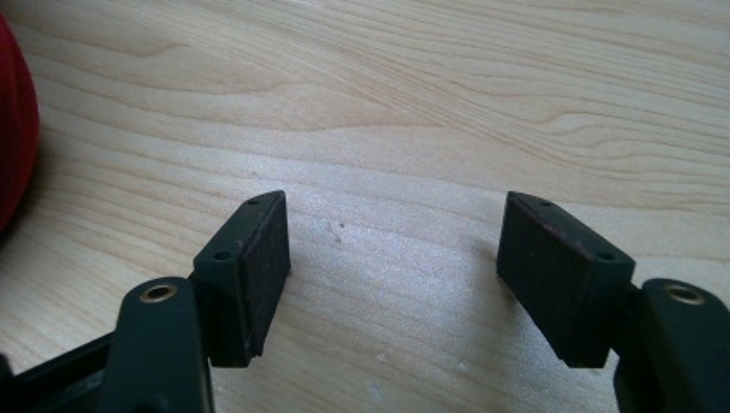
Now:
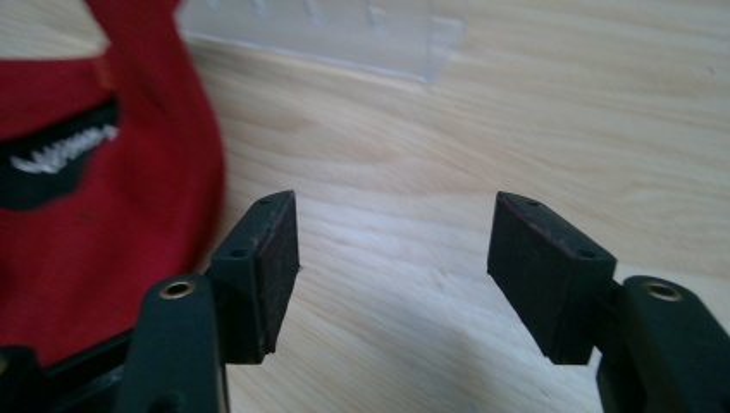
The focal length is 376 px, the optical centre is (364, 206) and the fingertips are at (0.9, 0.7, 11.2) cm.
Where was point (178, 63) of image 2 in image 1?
out of view
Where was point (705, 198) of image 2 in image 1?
[631, 124]
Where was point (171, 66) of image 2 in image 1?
out of view
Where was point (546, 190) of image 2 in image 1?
[467, 120]
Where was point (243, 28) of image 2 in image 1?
out of view
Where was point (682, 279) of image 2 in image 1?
[610, 214]
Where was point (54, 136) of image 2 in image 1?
out of view
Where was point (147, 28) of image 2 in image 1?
out of view
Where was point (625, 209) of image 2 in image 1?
[552, 138]
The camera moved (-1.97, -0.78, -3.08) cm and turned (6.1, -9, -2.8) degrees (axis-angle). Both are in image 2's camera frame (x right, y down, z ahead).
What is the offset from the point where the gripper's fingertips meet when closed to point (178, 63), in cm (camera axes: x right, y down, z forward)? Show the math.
Match in image 1: out of view, so can't triangulate
Depth by eye: about 17.6 cm
Right of the camera = (x - centre x) * depth / focal length = (178 - 364) * 17.6 / 376 = -8.7 cm
Down from the camera = (y - centre y) * depth / focal length = (63 - 206) * 17.6 / 376 = -6.7 cm
From the fingertips = (right, down, depth) - fingertips = (-8.7, -6.7, 17.6) - (0.9, 0.7, 11.2) = (-9.6, -7.4, 6.4) cm
Between the fingers? no
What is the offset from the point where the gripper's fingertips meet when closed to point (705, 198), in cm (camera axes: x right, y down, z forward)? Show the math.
Match in image 1: (631, 124)
Lens distortion: small
Without the rotation = (631, 124) rotated by (-6.1, 9, 2.8) degrees = (729, 173)
Shift in y = 173 - 198 = -25 px
Pixels from centre = 173 - 206 = -33 px
Depth = (focal length * move down - pixels from centre * move ahead) / shift = (376 * (-0.78) - (-33) * (-3.08)) / (-25) = (-293.28 - 101.64) / (-25) = -394.92 / (-25) = 15.8 cm
Right of the camera: about 14.5 cm
Down from the camera: about -0.3 cm
From the fingertips = (right, down, depth) - fingertips = (14.5, -0.3, 15.8) - (0.9, 0.7, 11.2) = (13.6, -1.0, 4.6) cm
Between the fingers? no
